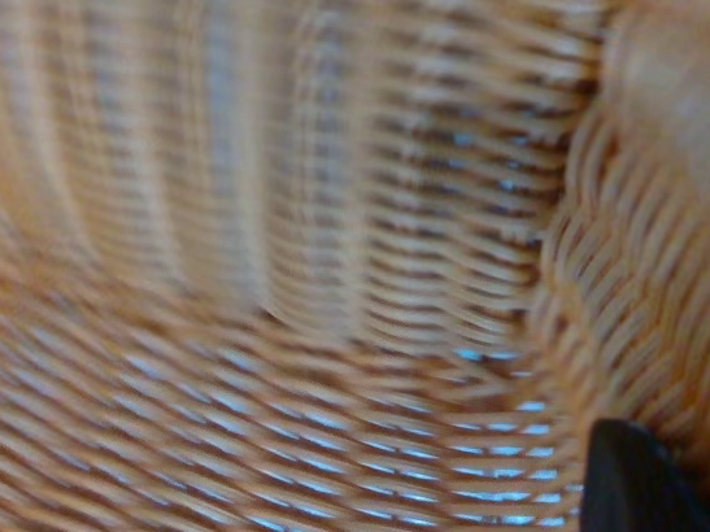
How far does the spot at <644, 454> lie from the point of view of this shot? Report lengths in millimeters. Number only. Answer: 109
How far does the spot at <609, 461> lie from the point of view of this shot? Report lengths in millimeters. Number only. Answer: 111
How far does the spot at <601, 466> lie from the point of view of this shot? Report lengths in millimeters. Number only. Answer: 115
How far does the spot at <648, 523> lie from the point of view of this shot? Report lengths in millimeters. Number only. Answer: 94
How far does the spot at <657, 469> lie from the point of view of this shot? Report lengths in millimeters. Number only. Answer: 105
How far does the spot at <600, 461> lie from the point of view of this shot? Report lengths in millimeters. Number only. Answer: 116
